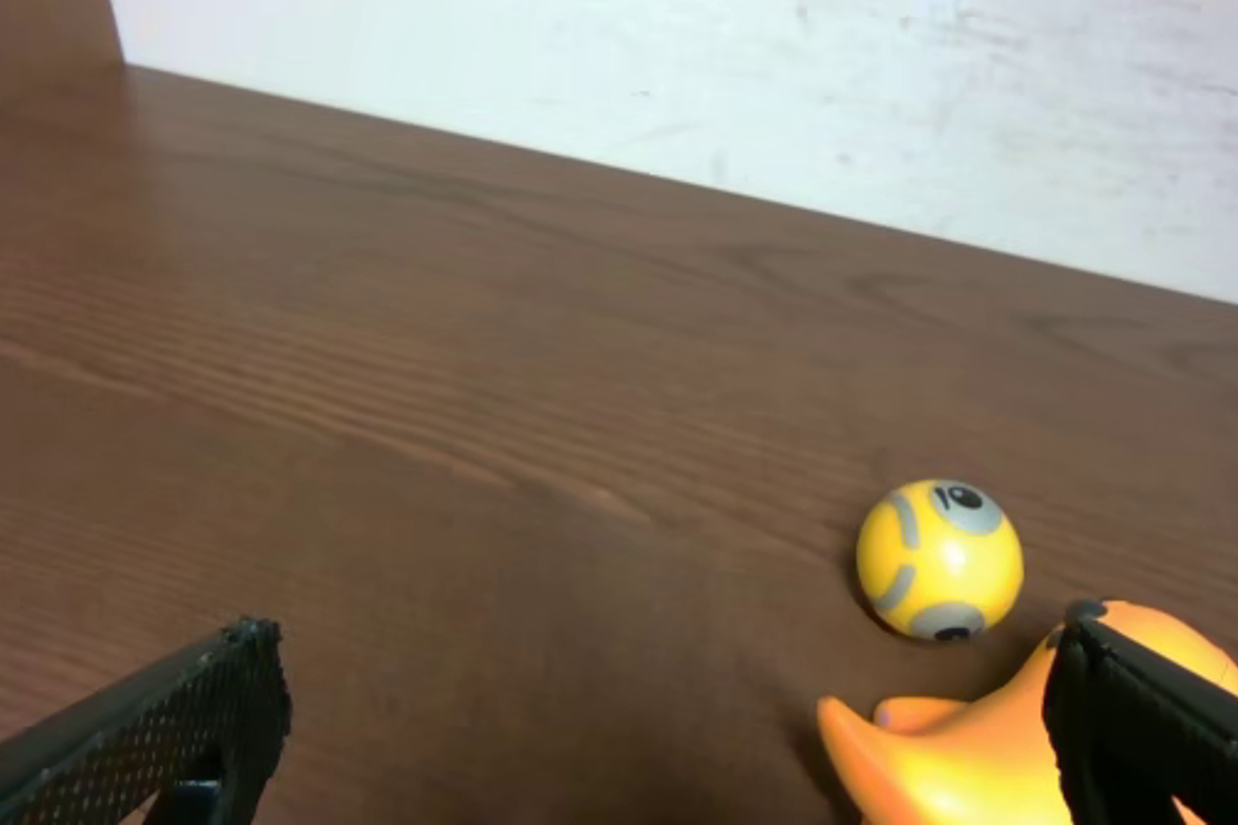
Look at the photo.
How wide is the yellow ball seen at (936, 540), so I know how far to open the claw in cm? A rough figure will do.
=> About 6 cm.
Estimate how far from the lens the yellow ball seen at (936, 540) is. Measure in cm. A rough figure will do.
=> About 27 cm.
